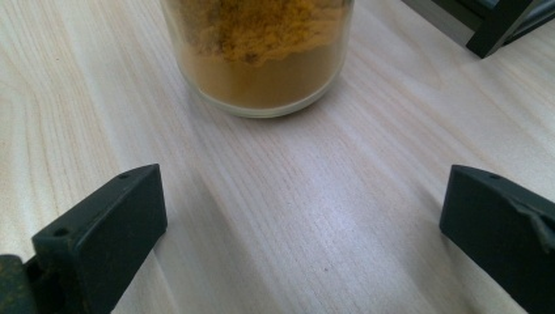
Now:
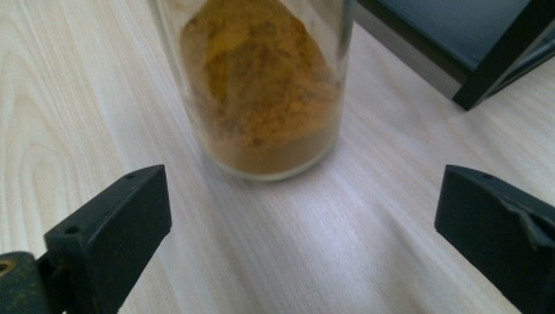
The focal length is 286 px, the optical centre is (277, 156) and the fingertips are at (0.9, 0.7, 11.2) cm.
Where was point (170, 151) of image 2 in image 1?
[151, 90]
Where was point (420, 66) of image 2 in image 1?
[430, 13]
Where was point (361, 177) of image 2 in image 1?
[366, 121]
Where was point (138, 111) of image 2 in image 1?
[115, 49]
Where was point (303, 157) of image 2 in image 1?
[301, 86]
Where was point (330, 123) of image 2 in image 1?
[335, 42]
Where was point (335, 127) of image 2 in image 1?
[340, 48]
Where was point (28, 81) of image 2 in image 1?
out of view
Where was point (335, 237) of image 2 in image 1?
[337, 182]
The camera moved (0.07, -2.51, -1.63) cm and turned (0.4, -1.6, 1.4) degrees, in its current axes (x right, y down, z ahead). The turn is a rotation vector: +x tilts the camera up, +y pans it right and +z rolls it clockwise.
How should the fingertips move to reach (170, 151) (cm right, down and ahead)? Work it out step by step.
Same point in image 1: (151, 90)
Lens distortion: small
Without the rotation = (151, 90) rotated by (-0.4, 1.6, -1.4) degrees = (159, 96)
Parallax in y = 96 - 151 = -55 px
Pixels from centre = 96 - 156 = -60 px
Depth = (focal length × move down - pixels from centre × move ahead) / parallax = (286 × (-2.51) - (-60) × (-1.63)) / (-55) = (-717.86 - 97.8) / (-55) = -815.66 / (-55) = 14.8 cm
Right of the camera = (x - centre x) × depth / focal length = (170 - 277) × 14.8 / 286 = -5.5 cm
Down from the camera = (y - centre y) × depth / focal length = (151 - 156) × 14.8 / 286 = -0.3 cm
Offset = (right, down, depth) - fingertips = (-5.5, -0.3, 14.8) - (0.9, 0.7, 11.2) = (-6.4, -1.0, 3.6) cm
Would closing now pinch that exact spot? no
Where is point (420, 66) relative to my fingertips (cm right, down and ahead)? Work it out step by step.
Same point in image 1: (430, 13)
Lens distortion: small
Without the rotation = (430, 13) rotated by (-0.4, 1.6, -1.4) degrees = (436, 9)
Parallax in y = 9 - 66 = -57 px
Pixels from centre = 9 - 156 = -147 px
Depth = (focal length × move down - pixels from centre × move ahead) / parallax = (286 × (-2.51) - (-147) × (-1.63)) / (-57) = (-717.86 - 239.61) / (-57) = -957.47 / (-57) = 16.8 cm
Right of the camera ≈ 8.5 cm
Down from the camera ≈ -5.4 cm
Offset = (right, down, depth) - fingertips = (8.5, -5.4, 16.8) - (0.9, 0.7, 11.2) = (7.6, -6.1, 5.6) cm
Would closing now pinch that exact spot? no
